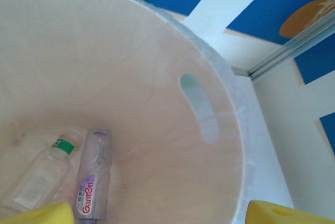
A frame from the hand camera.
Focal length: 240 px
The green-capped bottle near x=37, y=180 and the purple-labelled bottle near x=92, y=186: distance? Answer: Around 8 centimetres.
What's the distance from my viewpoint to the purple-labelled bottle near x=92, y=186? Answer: Around 39 centimetres.
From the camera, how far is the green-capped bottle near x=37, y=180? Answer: Around 37 centimetres.
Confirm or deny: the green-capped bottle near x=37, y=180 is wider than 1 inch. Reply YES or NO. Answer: YES.
